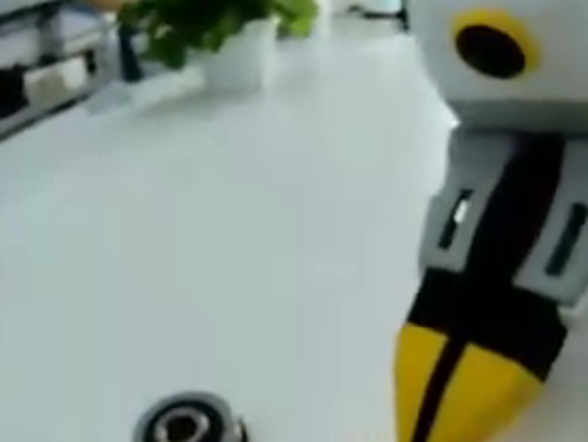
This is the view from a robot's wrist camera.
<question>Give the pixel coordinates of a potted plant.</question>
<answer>column 221, row 3</answer>
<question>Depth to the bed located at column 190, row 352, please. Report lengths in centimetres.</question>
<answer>Not in the image</answer>
